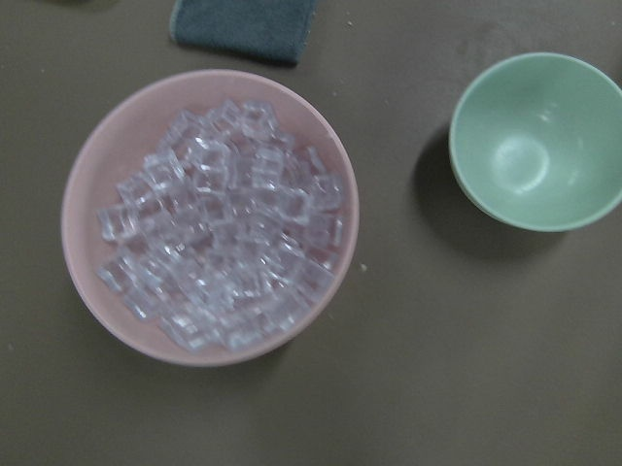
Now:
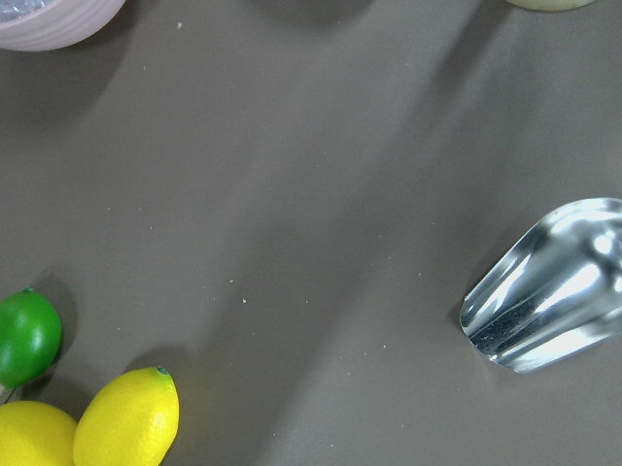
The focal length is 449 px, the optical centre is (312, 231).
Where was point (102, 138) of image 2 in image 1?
[297, 398]
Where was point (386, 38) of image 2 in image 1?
[587, 270]
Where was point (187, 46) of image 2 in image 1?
[375, 291]
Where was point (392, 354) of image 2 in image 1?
out of view
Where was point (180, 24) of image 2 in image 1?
[364, 267]
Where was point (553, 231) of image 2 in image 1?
out of view
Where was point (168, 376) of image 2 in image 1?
out of view
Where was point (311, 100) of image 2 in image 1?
[518, 343]
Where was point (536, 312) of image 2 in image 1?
out of view
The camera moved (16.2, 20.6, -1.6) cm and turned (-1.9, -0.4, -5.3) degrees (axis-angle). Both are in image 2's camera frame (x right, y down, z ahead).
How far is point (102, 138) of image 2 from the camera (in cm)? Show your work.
Match in image 1: (297, 398)
Lens distortion: small
Without the rotation = (297, 398) rotated by (1.9, 0.4, 5.3) degrees = (286, 379)
Shift in y = 379 − 138 = 241 px
Pixels from centre = 379 − 231 = 148 px
Depth = (focal length × move down − pixels from centre × move ahead) / shift = (449 × 20.6 − 148 × (-1.6)) / 241 = (9249.4 − (-236.8)) / 241 = 9486.2 / 241 = 39.4 cm
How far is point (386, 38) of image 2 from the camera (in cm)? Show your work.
Match in image 1: (587, 270)
Lens distortion: small
Without the rotation = (587, 270) rotated by (1.9, 0.4, 5.3) degrees = (586, 281)
Shift in y = 281 − 38 = 243 px
Pixels from centre = 281 − 231 = 50 px
Depth = (focal length × move down − pixels from centre × move ahead) / shift = (449 × 20.6 − 50 × (-1.6)) / 243 = (9249.4 − (-80)) / 243 = 9329.4 / 243 = 38.4 cm
